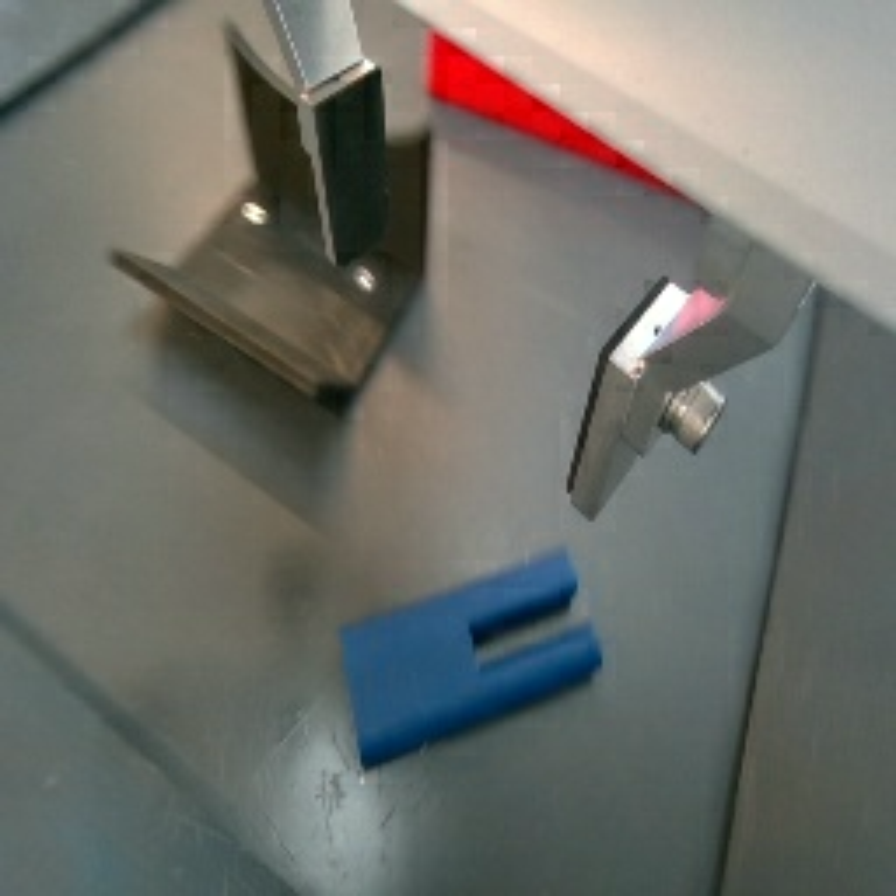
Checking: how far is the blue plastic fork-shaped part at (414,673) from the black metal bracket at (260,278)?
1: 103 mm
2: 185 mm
2
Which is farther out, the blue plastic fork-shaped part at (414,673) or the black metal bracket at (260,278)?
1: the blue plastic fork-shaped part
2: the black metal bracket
2
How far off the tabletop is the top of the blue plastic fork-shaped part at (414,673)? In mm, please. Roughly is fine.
15 mm
